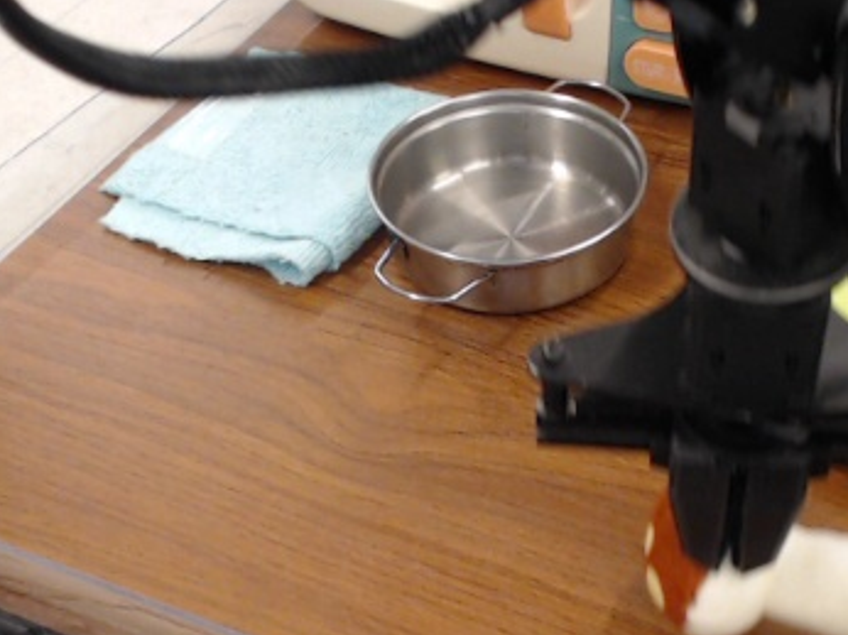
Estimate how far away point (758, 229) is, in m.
0.293
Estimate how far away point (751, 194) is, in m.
0.288
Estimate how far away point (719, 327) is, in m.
0.317
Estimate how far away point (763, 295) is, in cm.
29.6
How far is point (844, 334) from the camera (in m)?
0.348
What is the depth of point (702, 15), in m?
0.221
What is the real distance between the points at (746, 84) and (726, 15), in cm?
5.5
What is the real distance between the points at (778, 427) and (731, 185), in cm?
8.0
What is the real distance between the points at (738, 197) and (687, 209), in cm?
2.0
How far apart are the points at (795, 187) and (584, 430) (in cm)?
10.1
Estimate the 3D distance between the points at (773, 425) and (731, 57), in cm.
9.9
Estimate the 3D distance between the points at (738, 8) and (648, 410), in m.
0.145
